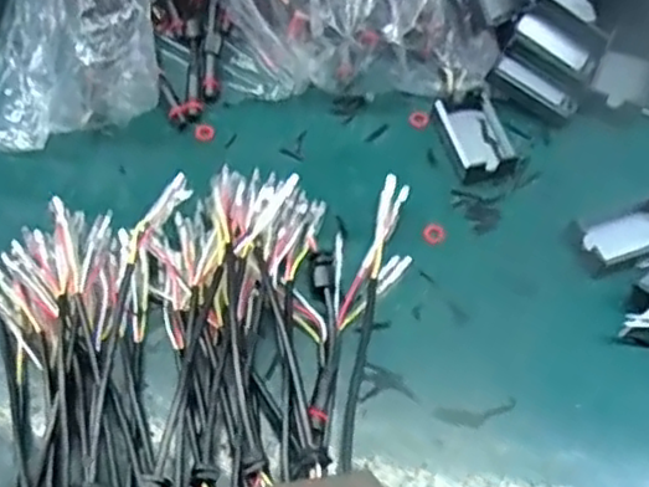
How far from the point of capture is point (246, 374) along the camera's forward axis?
390mm

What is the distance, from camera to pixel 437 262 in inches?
17.34

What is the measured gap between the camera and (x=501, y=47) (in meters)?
0.496

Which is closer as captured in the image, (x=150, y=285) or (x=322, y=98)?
(x=150, y=285)

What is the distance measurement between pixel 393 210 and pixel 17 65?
0.236 m

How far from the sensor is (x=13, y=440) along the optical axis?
1.219ft

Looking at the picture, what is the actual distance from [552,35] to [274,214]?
8.19 inches

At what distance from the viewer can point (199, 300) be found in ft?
1.310

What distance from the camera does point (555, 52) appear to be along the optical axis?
1.664 feet

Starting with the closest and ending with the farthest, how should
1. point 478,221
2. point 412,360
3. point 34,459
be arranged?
1. point 34,459
2. point 412,360
3. point 478,221

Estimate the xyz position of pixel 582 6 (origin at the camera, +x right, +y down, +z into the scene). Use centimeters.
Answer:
(14.9, -13.7, 51.1)

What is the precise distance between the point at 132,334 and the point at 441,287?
0.525 feet

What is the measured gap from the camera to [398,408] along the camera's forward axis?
0.396m

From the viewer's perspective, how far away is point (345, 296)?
42.1 cm

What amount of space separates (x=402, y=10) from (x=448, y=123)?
0.221 feet

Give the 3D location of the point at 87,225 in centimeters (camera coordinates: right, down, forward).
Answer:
(-12.3, -0.9, 41.8)

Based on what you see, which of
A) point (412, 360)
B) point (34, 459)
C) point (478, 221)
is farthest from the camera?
point (478, 221)

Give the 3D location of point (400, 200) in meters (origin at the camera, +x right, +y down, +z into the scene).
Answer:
(0.039, -0.022, 0.440)

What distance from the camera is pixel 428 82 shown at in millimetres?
490

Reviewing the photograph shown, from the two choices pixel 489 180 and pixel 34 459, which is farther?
pixel 489 180

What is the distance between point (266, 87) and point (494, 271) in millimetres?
167

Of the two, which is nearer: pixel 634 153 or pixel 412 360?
pixel 412 360

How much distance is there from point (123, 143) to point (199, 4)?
9.9cm
